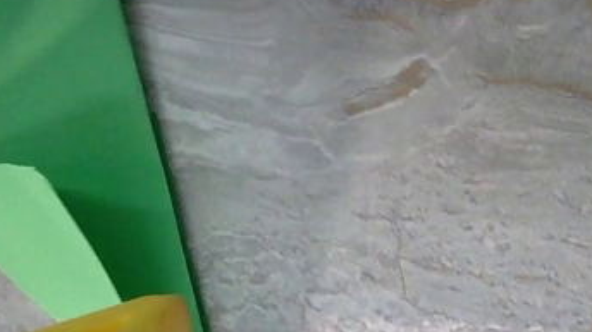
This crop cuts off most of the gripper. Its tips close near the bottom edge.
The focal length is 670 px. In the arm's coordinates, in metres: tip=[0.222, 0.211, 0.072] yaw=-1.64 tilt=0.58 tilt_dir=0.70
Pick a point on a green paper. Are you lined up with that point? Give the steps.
Green paper: pixel (23, 131)
Where the gripper would land: (513, 222)
Gap right in the image ≈ -0.148 m
Gap up in the image ≈ 0.017 m
Image right, in the arm's axes = (cos(yaw), sin(yaw)) = (cos(-1.64), sin(-1.64)) = (-0.069, -0.998)
Image up, in the arm's axes = (-sin(yaw), cos(yaw)) = (0.998, -0.069)
Move = gap right × image right + gap up × image up = -0.148 × (-0.069, -0.998) + 0.017 × (0.998, -0.069) = (0.027, 0.147) m
Goal = tip + move = (0.222, 0.211) + (0.027, 0.147) = (0.249, 0.358) m
Length of the move = √(0.027² + 0.147²) = 0.149 m
Lined up (within 0.02 m)? 0.149 ≥ 0.02, so no
